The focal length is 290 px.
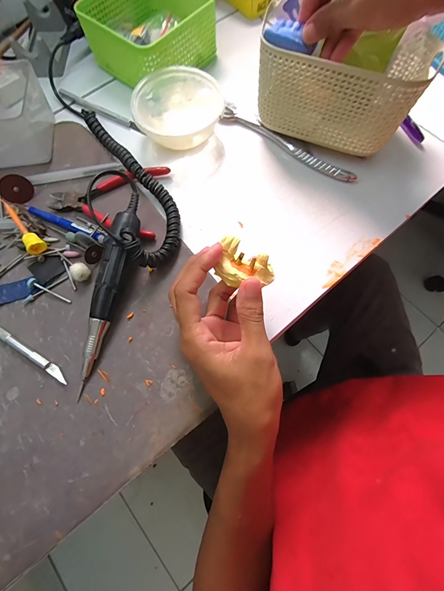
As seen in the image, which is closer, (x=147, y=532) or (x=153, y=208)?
(x=153, y=208)

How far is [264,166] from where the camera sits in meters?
0.341

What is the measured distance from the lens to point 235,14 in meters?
0.430

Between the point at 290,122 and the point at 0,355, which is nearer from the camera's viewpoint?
the point at 0,355

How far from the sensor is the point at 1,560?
218mm

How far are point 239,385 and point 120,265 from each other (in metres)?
0.156

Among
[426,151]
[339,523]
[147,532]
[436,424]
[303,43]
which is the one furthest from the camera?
[147,532]

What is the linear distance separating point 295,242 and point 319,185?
78mm

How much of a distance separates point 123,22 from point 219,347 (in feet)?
1.513

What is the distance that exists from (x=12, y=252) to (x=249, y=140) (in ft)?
0.980

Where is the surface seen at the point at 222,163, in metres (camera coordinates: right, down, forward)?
(0.000, -0.160, 0.348)

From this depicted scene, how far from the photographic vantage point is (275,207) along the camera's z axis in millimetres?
325

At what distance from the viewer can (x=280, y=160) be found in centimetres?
34.3

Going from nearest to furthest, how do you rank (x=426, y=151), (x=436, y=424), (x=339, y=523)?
(x=339, y=523) → (x=436, y=424) → (x=426, y=151)

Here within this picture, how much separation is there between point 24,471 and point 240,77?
49.0 cm

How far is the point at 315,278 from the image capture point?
29.7cm

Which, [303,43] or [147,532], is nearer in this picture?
[303,43]

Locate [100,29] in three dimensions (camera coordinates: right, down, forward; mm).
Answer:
(-141, -310, 334)

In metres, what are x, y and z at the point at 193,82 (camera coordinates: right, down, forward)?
(-0.033, -0.245, 0.330)

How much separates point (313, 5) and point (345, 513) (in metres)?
0.434

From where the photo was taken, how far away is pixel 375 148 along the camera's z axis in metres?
0.310

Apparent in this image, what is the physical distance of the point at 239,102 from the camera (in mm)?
364

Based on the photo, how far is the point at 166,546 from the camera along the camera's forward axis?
853 millimetres
